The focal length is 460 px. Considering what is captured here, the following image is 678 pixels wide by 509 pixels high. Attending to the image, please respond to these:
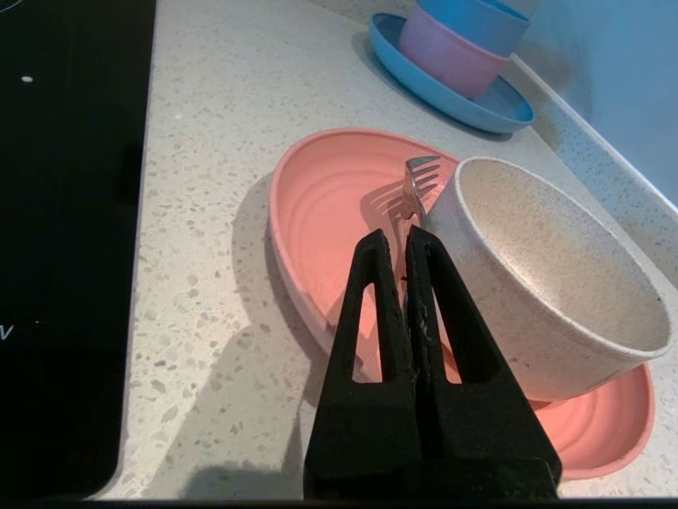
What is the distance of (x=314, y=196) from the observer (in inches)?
8.62

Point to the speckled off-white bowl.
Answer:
[543,283]

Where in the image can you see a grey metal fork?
(412, 184)

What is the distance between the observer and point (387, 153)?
26.1 cm

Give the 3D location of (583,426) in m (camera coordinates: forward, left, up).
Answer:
(0.185, -0.103, -0.072)

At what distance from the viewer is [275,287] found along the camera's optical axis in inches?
6.98

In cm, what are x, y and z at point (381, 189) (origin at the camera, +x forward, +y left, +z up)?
(25.1, -2.4, 3.5)

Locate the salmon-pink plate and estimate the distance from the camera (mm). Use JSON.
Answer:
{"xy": [339, 206], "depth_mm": 225}

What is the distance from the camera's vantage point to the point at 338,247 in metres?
0.207

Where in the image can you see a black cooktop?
(13,212)

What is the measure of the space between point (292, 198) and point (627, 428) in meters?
0.171

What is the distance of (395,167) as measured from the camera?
0.872 feet

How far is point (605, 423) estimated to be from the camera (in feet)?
0.613

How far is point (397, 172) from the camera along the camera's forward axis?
0.266 m

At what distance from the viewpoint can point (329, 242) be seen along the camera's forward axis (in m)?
0.206

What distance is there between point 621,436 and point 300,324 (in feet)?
0.446
